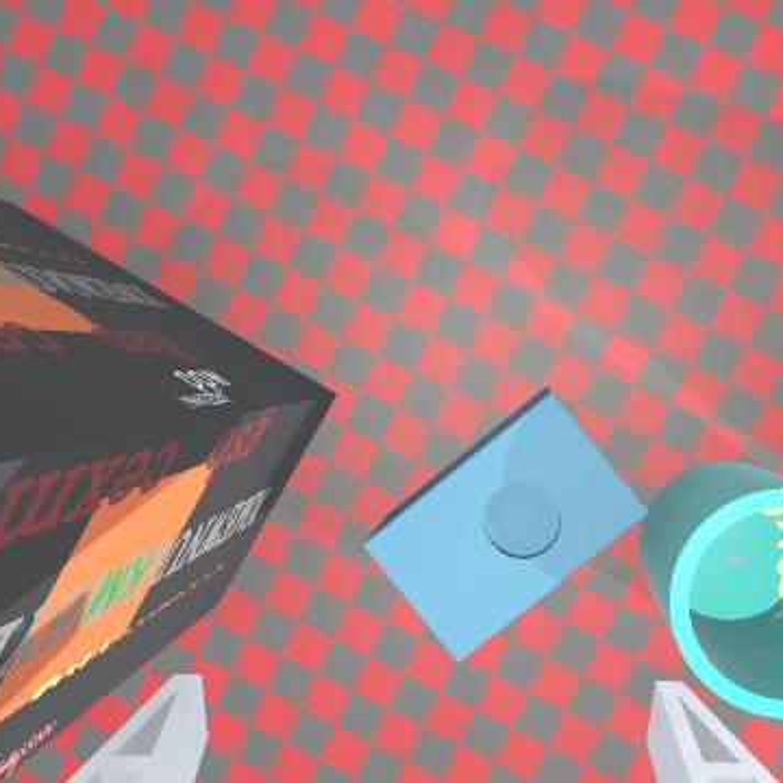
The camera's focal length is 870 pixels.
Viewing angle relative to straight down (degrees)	9
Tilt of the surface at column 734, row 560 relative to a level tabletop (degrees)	0
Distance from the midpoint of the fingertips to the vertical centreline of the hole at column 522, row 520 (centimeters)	2.1
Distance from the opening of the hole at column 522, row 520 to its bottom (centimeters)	0.3
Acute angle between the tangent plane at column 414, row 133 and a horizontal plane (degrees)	0
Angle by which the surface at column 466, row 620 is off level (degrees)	0
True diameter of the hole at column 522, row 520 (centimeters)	1.9
